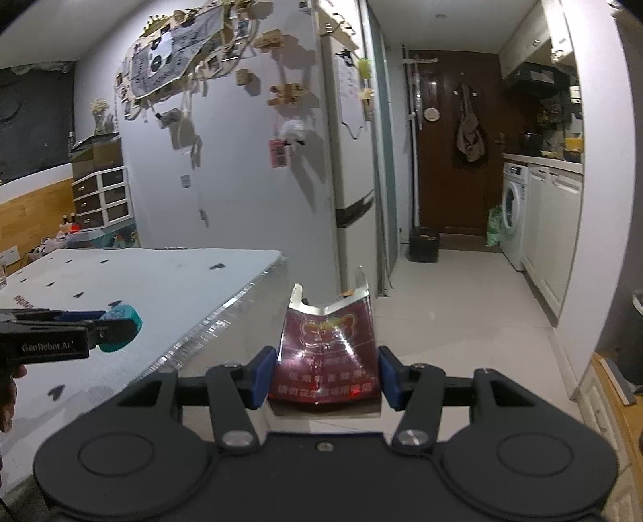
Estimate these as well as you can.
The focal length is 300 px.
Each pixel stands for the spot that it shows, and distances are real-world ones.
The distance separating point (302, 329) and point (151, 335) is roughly 25.8 centimeters.
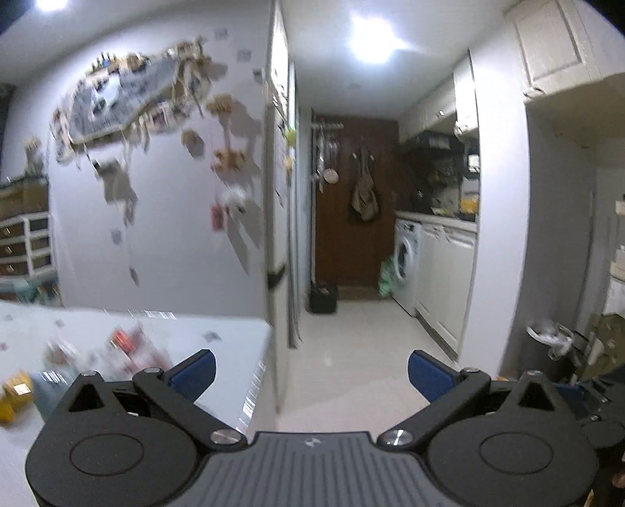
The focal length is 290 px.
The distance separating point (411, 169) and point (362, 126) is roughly 73.1 centimeters.
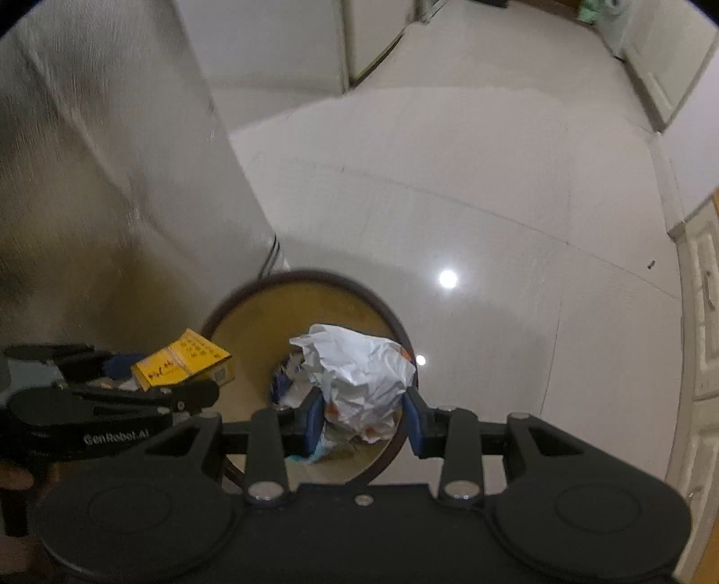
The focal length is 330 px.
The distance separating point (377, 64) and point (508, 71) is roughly 49.2 centimeters.
